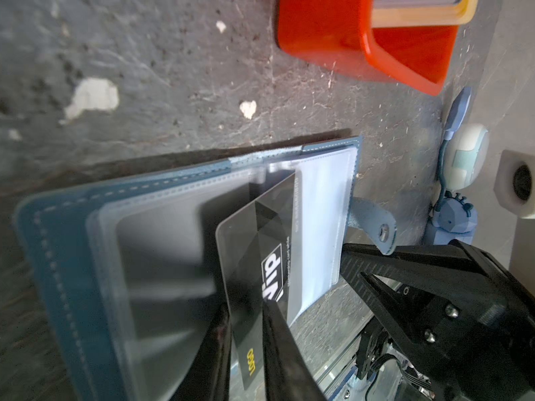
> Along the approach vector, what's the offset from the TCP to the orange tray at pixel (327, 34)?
2.1 cm
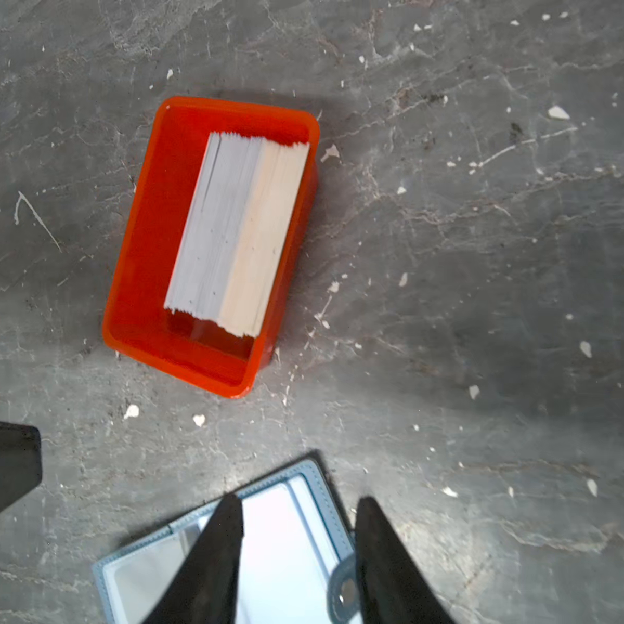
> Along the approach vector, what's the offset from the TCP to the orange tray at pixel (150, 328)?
12.3 cm
